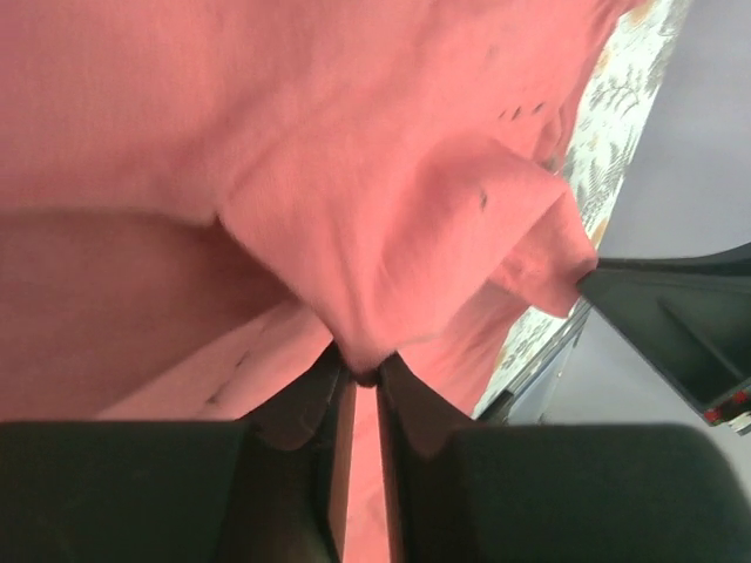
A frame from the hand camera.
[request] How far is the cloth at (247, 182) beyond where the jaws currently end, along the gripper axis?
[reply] Looks like 14mm.
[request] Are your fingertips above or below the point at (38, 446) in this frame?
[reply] The fingertips appear above the point at (38, 446) in the frame.
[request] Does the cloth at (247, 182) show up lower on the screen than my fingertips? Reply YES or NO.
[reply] NO.
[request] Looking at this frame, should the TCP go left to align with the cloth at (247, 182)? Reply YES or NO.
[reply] YES.
